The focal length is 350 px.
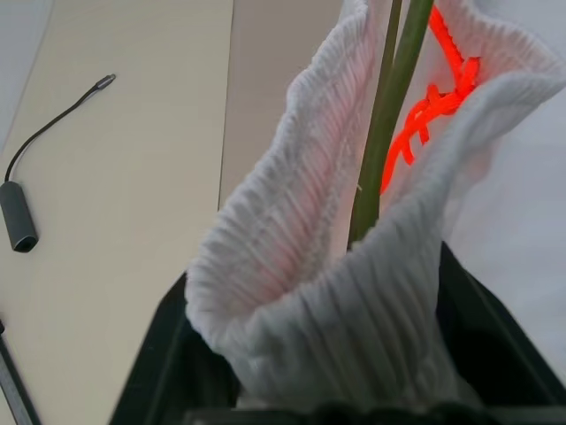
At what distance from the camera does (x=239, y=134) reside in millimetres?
299

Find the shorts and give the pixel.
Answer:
(337,291)

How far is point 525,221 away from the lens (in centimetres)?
17.3

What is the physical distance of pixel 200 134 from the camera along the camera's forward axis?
327 mm

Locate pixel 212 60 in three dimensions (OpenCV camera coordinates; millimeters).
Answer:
(-78, -164, 371)

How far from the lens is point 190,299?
6.3 cm

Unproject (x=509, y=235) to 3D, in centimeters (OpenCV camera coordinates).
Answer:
(11.3, 1.1, 17.4)

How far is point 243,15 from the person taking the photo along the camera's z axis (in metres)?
0.38

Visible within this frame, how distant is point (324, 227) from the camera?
7.3 cm

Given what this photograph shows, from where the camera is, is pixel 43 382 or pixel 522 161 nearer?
pixel 522 161

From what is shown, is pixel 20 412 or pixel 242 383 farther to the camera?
pixel 20 412

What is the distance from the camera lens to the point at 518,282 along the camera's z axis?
0.17 meters

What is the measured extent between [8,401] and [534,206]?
0.44 m

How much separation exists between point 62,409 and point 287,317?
0.32 metres

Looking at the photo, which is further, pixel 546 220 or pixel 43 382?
pixel 43 382

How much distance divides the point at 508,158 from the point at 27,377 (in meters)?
0.43

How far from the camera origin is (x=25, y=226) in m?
0.41
